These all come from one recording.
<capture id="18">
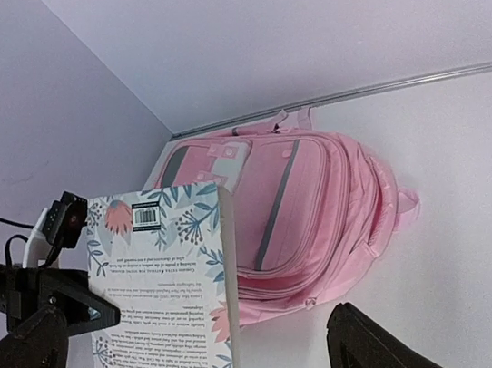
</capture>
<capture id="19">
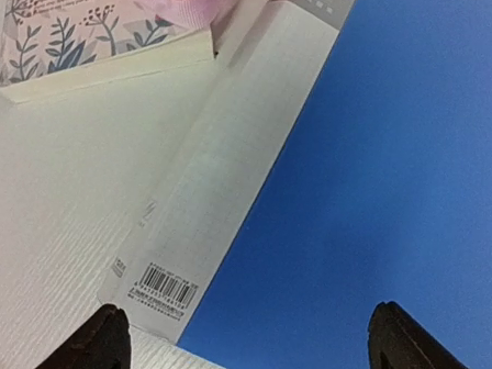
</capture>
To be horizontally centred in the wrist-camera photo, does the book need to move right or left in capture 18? right
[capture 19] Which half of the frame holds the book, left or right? left
